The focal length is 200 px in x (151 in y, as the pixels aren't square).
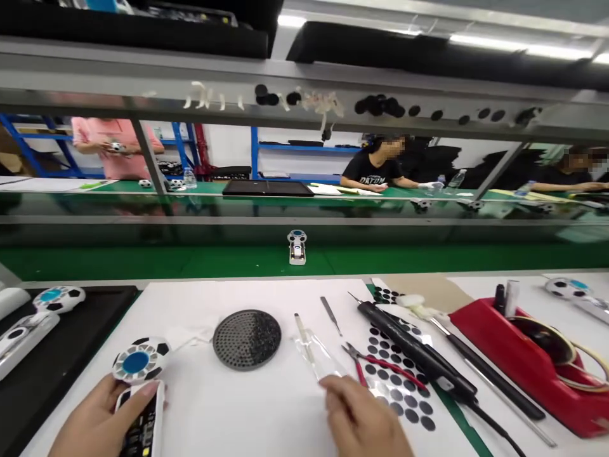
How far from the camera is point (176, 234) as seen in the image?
4.460 feet

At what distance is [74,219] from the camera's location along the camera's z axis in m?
1.138

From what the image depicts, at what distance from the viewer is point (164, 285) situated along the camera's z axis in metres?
0.431

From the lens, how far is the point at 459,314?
17.48 inches

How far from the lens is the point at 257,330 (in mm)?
349

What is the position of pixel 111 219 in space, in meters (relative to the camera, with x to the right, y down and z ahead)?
(-1.315, -0.078, 1.204)

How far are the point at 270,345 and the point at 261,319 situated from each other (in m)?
0.058

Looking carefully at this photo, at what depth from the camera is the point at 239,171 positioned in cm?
288.6

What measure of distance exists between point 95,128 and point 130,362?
1.593m

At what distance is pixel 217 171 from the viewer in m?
3.008

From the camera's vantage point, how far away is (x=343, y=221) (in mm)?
1355

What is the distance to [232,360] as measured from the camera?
30.2cm

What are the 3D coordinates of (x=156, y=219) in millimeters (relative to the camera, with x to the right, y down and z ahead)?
(-1039, -85, 1284)

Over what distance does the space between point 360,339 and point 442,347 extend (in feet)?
0.495

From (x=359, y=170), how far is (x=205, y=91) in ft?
4.784

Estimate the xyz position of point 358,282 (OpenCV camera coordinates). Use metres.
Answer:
(0.135, 0.181, 0.523)
